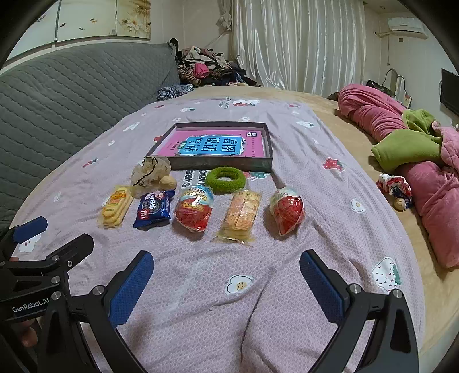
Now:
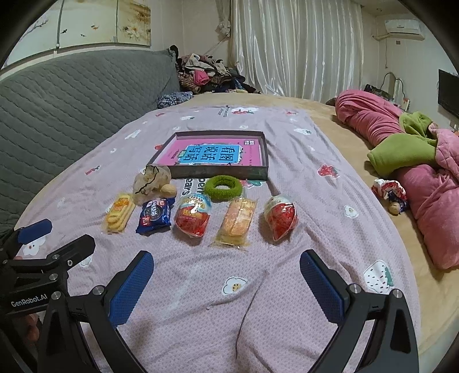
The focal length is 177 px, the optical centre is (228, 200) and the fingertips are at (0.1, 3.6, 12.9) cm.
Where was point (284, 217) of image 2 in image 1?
[291, 211]
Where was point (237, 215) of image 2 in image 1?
[241, 208]
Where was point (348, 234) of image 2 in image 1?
[356, 229]
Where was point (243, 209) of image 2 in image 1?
[247, 202]
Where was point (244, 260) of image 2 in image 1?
[249, 257]
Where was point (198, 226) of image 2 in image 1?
[199, 219]
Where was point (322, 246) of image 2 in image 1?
[330, 241]
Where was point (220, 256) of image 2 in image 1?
[223, 252]
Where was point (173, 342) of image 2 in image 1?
[174, 346]
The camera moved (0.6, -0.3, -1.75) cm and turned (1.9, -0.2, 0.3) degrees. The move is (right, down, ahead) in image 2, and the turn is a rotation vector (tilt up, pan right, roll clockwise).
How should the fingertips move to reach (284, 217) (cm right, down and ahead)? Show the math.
In image 1: (291, 211)
Lens distortion: small
With the camera's turn undone = (291, 211) rotated by (-1.9, 0.2, -0.3) degrees = (292, 217)
Parallax in x = 292 - 284 = 8 px, too small to triangulate
Depth by eye ≈ 24.7 cm
Right of the camera ≈ 8.2 cm
Down from the camera ≈ 2.5 cm
Offset = (right, down, depth) - fingertips = (8.2, 2.5, 24.7) - (0.1, 3.6, 12.9) = (8.1, -1.1, 11.8) cm
Would the fingertips close on that exact spot? no
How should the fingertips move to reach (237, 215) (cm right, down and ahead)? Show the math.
In image 1: (241, 208)
Lens distortion: small
With the camera's turn undone = (241, 208) rotated by (-1.9, 0.2, -0.3) degrees = (242, 214)
Parallax in x = 242 - 237 = 5 px, too small to triangulate
Depth by eye ≈ 26.8 cm
Right of the camera = (x - centre x) × depth / focal length = (237 - 228) × 26.8 / 177 = 1.4 cm
Down from the camera = (y - centre y) × depth / focal length = (215 - 200) × 26.8 / 177 = 2.3 cm
Offset = (right, down, depth) - fingertips = (1.4, 2.3, 26.8) - (0.1, 3.6, 12.9) = (1.3, -1.3, 13.9) cm
Would the fingertips close on that exact spot? no
